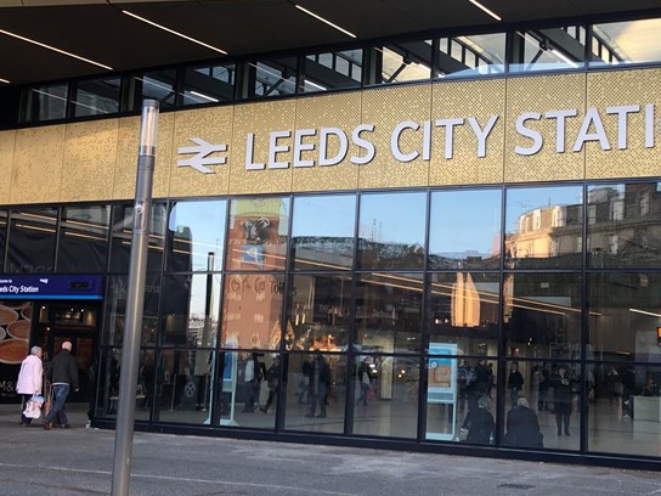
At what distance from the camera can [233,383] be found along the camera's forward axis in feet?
63.2

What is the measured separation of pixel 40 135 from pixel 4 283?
10.7ft

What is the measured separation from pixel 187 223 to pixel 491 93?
22.0ft

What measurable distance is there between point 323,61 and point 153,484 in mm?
9216

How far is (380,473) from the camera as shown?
14484mm

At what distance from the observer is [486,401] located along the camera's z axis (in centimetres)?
1664

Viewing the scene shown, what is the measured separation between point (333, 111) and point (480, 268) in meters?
4.21

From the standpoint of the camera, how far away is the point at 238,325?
19270 mm

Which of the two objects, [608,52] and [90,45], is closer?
[608,52]

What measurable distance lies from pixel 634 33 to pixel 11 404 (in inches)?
739

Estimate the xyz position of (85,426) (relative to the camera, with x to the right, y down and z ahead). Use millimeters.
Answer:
(-4905, 3582, 21484)

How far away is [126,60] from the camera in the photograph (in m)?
20.7

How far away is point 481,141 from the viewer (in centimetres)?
1702

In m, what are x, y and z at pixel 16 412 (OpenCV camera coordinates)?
(-7.28, 3.82, 24.96)

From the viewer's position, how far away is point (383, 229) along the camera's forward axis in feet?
58.8

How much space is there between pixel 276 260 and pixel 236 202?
1.52m

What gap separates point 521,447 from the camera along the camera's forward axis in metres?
16.4

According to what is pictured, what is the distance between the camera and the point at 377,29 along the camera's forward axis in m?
17.8

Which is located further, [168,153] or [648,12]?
[168,153]

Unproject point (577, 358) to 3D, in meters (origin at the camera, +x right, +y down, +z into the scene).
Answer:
(3.89, 1.73, 15.78)
